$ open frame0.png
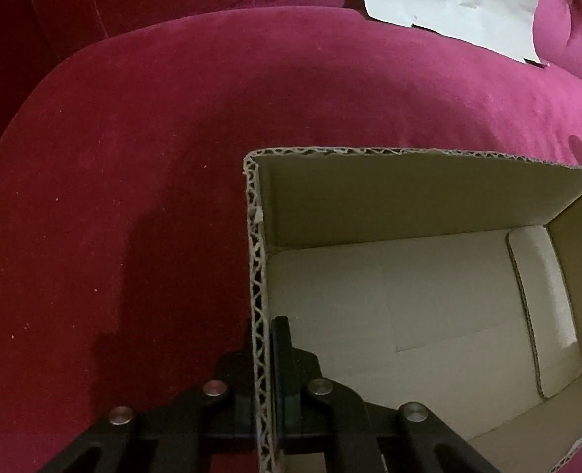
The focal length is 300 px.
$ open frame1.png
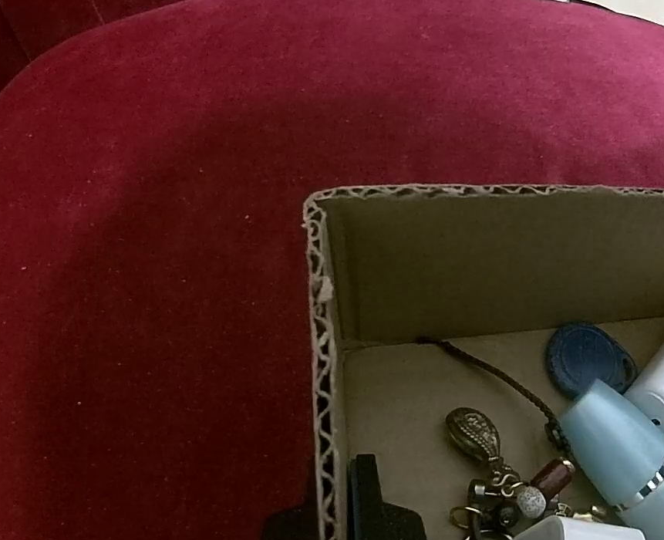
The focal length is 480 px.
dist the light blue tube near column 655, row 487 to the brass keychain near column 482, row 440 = 0.053 meters
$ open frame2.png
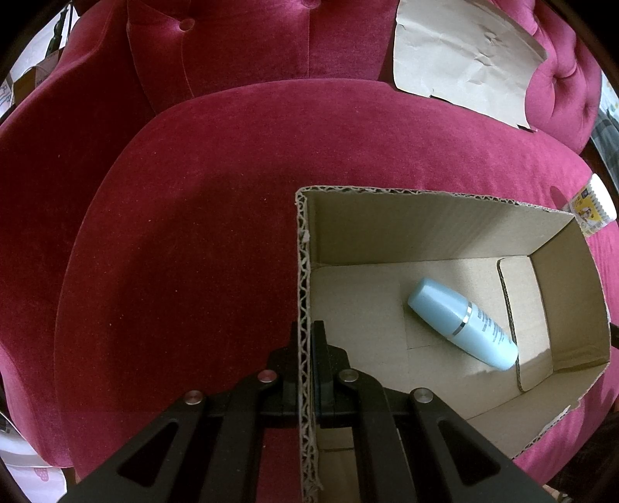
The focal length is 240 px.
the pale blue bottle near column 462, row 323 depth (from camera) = 0.106 meters
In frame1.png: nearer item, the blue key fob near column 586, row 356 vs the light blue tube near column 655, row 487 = the light blue tube
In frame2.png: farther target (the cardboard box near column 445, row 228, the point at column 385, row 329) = the point at column 385, row 329
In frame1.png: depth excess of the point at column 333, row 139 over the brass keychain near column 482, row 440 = 0.078 meters
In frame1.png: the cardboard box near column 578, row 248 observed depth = 0.106 meters
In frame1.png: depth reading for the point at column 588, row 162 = 0.186 meters
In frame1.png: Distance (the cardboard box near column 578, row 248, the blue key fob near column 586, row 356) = 0.047 meters
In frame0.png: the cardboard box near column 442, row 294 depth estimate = 0.140 meters
